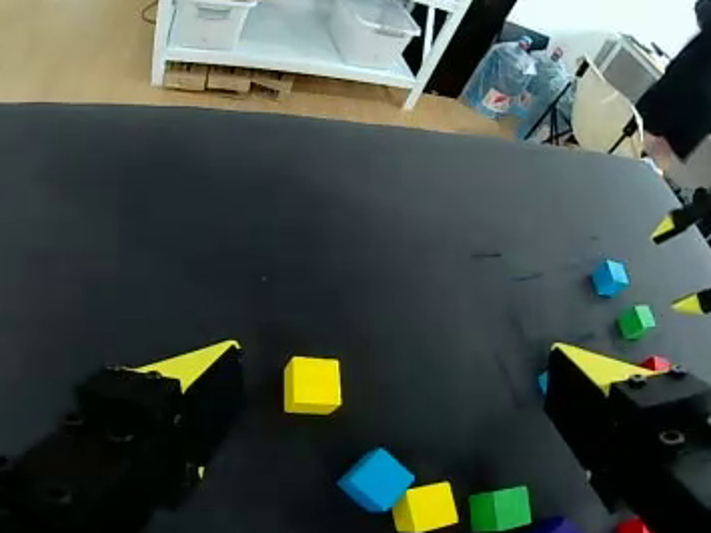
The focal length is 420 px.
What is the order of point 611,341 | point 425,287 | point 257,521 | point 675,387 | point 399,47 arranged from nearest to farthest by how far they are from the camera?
point 675,387, point 257,521, point 425,287, point 611,341, point 399,47

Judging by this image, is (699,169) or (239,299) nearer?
(239,299)

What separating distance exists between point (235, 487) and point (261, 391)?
0.068 m

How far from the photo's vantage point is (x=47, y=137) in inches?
11.55

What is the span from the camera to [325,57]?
1.559 m

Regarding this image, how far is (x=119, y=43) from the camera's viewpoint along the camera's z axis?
1448 mm

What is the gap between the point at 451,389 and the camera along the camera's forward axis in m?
0.315

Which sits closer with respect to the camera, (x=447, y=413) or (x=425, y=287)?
(x=447, y=413)

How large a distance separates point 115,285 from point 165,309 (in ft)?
0.135

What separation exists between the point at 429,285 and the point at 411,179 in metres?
0.127

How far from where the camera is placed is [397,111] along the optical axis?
1827 mm

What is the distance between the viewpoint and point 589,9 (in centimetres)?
214.4

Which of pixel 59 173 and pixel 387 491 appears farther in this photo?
pixel 59 173

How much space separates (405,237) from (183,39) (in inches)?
54.02

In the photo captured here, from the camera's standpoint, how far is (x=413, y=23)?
153.1cm

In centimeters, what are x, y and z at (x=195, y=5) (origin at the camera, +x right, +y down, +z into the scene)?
(-57.8, -86.2, 116.7)

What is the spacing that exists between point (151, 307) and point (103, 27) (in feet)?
6.320

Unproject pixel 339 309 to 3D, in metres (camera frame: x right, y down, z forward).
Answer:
(-0.012, 0.033, 0.321)

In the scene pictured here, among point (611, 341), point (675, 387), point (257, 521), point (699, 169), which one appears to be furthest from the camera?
point (699, 169)

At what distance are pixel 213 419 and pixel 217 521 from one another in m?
0.177

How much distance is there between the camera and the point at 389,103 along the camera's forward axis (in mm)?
1842

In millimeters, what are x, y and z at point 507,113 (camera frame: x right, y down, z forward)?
(825, -818, 2070)

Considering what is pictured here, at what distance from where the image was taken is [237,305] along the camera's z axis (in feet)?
0.962
